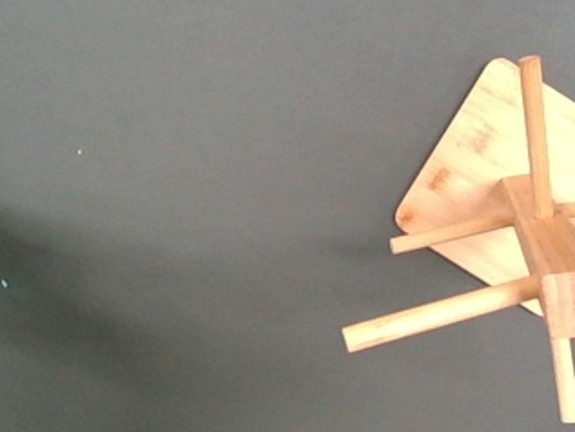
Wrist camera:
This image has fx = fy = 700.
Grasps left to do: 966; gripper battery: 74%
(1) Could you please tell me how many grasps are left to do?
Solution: There are 966 grasps left to do.
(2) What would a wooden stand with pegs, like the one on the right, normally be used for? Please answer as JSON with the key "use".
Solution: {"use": "hanging or holding items such as mugs"}
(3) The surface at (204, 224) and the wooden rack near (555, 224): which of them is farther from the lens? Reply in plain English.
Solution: The surface at (204, 224).
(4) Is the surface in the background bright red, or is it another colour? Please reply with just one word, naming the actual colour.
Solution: Grey
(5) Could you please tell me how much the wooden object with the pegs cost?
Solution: I'm sorry, but I can't tell its price from the photo.
